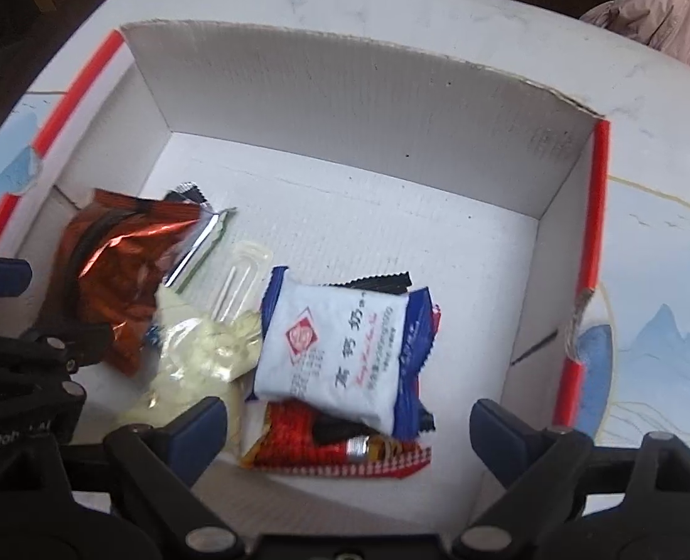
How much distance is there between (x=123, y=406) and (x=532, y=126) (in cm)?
28.7

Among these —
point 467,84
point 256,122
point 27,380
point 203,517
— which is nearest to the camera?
point 203,517

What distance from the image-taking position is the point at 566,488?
6.9 cm

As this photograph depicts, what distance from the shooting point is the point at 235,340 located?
229 mm

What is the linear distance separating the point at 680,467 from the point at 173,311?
221 mm

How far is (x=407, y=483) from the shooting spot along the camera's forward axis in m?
0.241

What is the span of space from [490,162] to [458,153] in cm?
2.0

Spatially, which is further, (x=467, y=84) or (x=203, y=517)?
(x=467, y=84)

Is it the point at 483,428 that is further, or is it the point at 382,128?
the point at 382,128

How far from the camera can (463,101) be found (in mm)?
225

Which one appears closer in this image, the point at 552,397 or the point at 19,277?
the point at 552,397

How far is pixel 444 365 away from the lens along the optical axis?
26.4 cm

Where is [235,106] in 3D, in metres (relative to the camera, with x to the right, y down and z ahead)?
(-0.072, -0.114, 0.286)

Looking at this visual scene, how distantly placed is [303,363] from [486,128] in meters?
0.156

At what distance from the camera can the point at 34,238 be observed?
223 mm

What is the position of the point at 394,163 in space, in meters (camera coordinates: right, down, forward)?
(0.032, -0.075, 0.293)

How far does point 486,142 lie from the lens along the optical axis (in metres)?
0.245

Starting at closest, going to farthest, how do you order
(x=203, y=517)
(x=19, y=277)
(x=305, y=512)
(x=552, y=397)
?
(x=203, y=517)
(x=552, y=397)
(x=19, y=277)
(x=305, y=512)

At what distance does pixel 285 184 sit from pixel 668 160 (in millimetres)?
307

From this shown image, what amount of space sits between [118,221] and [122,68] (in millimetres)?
108

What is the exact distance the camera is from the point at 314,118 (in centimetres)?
27.6

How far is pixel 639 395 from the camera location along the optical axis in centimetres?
24.9

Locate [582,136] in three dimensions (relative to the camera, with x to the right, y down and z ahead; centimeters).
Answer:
(12.0, -7.4, 20.8)
